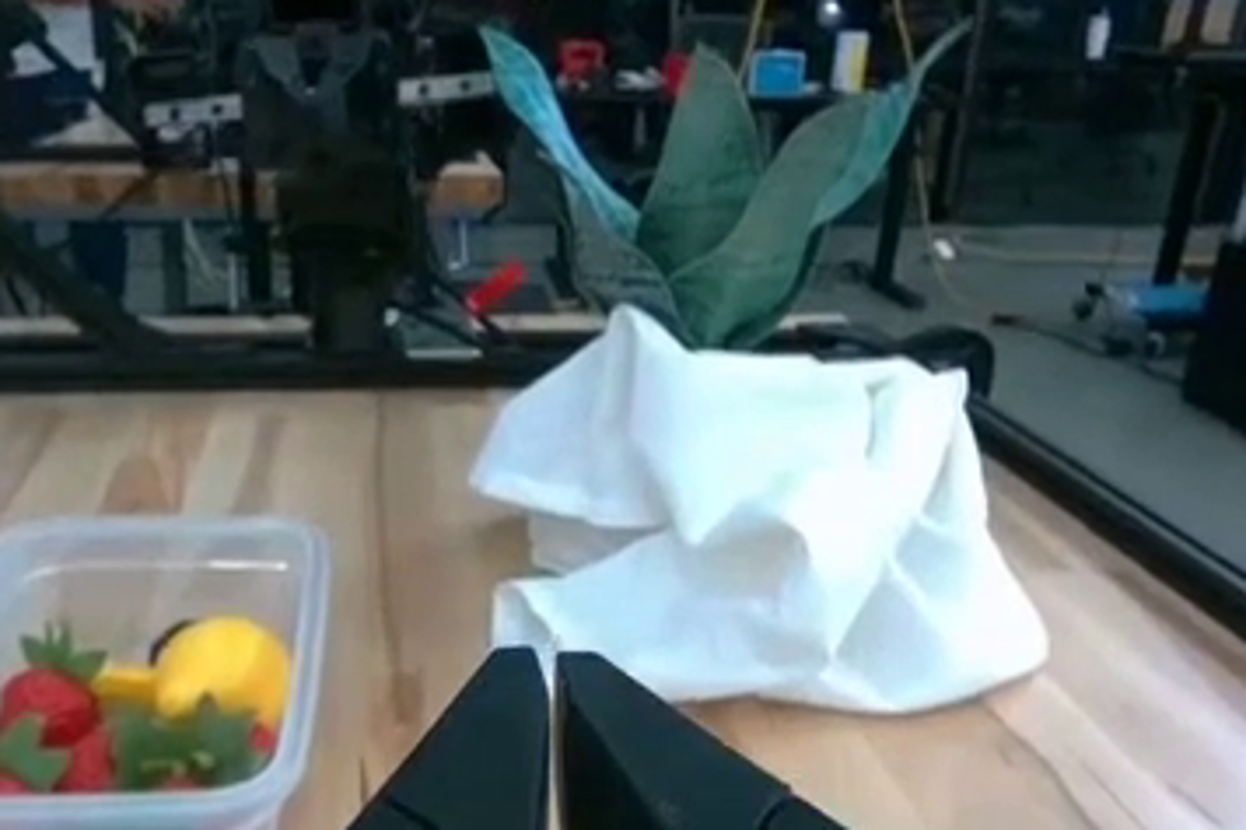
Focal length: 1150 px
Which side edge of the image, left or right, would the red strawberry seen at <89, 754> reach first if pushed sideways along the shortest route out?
left

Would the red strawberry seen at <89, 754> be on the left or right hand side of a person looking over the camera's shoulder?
left

